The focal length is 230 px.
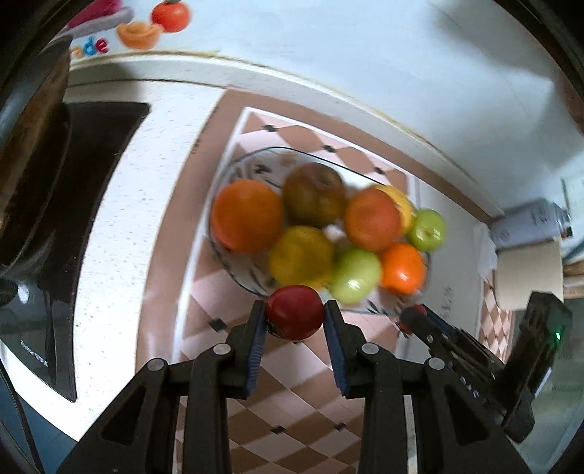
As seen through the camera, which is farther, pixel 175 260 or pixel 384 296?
pixel 384 296

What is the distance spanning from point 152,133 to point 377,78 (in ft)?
0.951

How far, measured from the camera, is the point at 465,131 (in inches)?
9.26

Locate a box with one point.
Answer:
[526,270]

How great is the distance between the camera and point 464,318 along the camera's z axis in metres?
0.317

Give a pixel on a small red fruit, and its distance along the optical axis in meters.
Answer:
(295, 312), 0.110 meters

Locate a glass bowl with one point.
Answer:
[234, 168]

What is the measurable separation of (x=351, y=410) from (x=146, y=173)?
0.377m

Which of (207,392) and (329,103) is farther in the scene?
(329,103)

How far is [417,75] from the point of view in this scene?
183mm

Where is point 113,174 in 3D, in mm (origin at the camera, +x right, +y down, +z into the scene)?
(-210, -85, 187)

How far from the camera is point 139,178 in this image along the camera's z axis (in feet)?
0.645

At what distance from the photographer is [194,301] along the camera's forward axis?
0.648 feet

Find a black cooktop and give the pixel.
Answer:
(91, 190)

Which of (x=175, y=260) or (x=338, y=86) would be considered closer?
(x=175, y=260)

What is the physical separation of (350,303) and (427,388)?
5.67 inches

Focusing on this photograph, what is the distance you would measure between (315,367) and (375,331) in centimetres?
8.8

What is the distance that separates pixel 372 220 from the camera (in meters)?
0.168

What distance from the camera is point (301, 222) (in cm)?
20.1

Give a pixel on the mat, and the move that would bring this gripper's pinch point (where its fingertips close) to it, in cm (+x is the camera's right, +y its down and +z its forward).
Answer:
(292, 401), offset (-0.2, 13.7, 7.6)

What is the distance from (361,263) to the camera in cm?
19.2

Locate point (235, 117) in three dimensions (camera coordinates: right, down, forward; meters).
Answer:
(-0.075, -0.164, 0.243)
